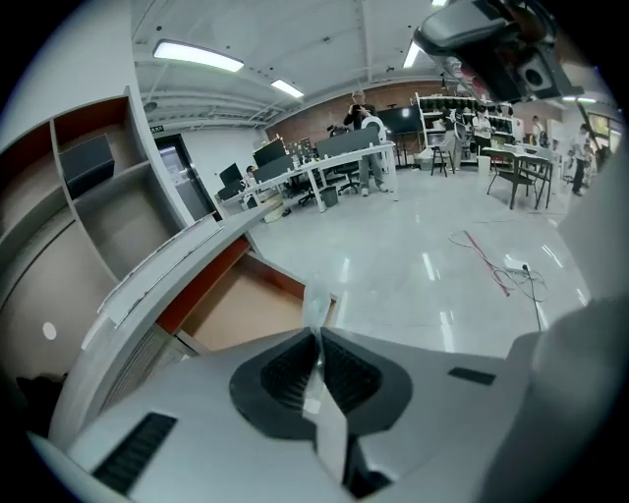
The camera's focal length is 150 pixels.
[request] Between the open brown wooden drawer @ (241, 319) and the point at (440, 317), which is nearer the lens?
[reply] the open brown wooden drawer @ (241, 319)
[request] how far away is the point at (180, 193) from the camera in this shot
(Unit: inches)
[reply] 87.5 inches
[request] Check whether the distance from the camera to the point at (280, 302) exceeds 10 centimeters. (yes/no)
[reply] yes
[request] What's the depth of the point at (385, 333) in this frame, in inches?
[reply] 25.1 inches
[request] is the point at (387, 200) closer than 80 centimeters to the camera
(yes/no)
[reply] no
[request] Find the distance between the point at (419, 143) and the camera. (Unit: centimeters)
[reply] 303.9 centimeters
